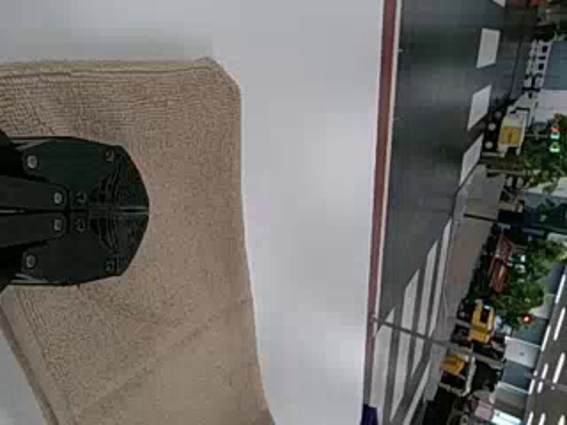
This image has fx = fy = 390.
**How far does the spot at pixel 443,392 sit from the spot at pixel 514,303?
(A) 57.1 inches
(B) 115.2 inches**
B

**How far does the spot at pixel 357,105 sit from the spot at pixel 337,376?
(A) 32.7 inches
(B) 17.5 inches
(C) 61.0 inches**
B

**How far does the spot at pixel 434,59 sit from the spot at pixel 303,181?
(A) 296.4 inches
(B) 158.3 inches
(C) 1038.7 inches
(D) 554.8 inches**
B

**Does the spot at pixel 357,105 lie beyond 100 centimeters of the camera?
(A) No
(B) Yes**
A

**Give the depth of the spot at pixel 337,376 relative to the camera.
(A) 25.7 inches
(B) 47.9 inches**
A

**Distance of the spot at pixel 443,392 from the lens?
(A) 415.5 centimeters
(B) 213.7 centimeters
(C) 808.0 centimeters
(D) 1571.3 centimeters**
C

